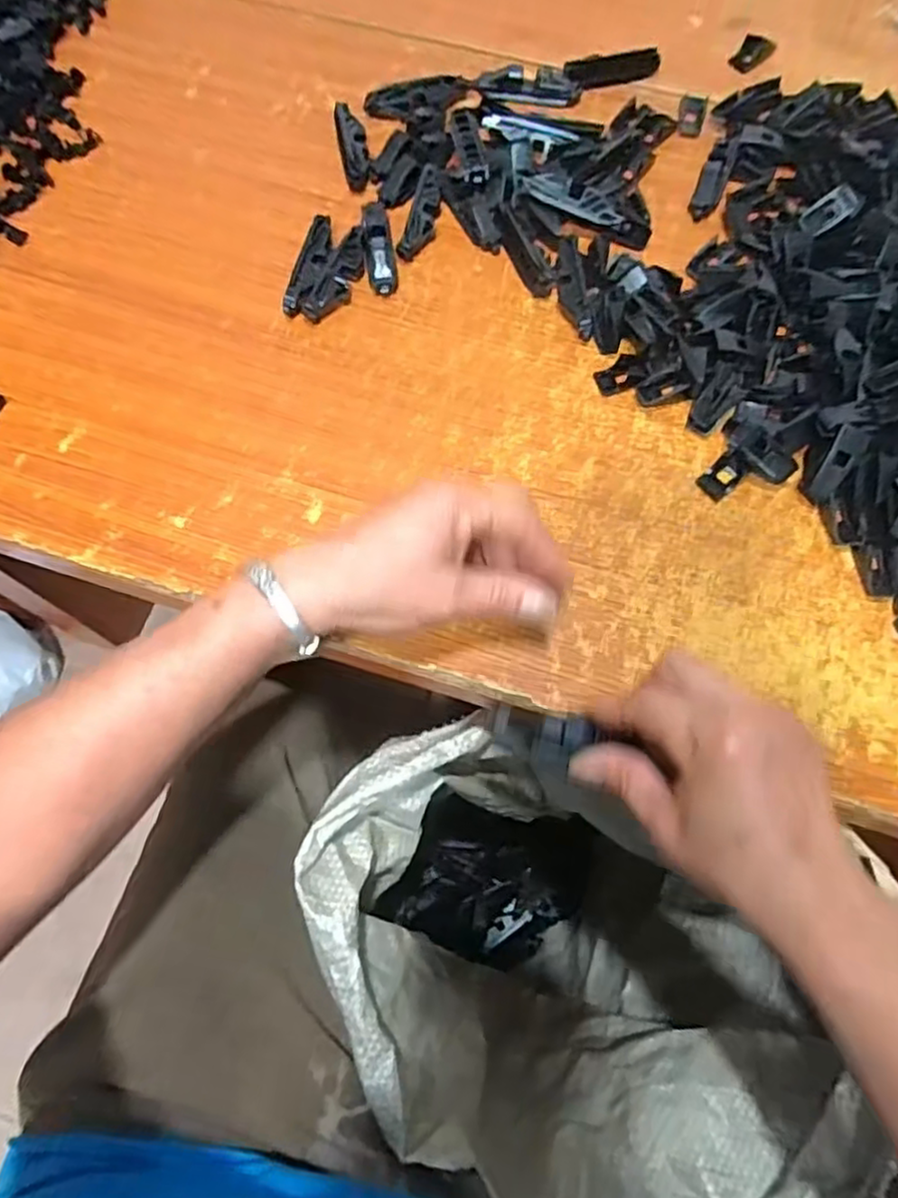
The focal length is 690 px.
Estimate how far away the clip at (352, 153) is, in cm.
49.5
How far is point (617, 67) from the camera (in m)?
0.52
